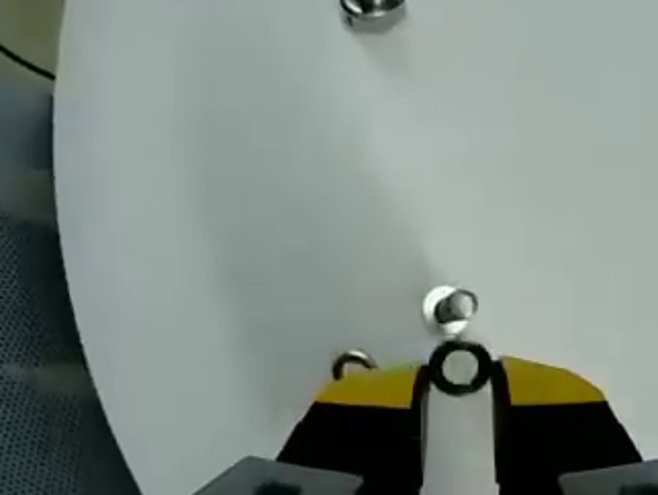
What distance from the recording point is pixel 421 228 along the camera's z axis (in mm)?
187

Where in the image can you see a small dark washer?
[460, 369]

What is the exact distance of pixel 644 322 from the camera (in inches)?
6.27

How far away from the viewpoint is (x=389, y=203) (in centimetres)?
19.2

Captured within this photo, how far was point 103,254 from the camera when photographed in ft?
0.709

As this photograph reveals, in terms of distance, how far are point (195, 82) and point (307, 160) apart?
87 millimetres

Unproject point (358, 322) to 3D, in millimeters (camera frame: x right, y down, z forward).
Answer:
(12, 32, 185)

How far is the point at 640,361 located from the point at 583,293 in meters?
0.046

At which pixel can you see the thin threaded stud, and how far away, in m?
(450, 305), 0.179 m

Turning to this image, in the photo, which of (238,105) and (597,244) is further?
(238,105)

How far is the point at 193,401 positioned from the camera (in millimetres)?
193

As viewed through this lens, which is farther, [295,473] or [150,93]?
[150,93]

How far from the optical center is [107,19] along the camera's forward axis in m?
0.255

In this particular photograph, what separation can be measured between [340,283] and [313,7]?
6.10 inches

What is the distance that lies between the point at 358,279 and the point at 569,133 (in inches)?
4.86

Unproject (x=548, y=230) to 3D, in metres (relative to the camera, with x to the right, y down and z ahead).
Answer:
(0.098, -0.006, 0.176)

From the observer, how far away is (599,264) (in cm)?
16.8

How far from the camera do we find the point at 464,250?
18.2cm

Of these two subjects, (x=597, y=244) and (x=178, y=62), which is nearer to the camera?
(x=597, y=244)
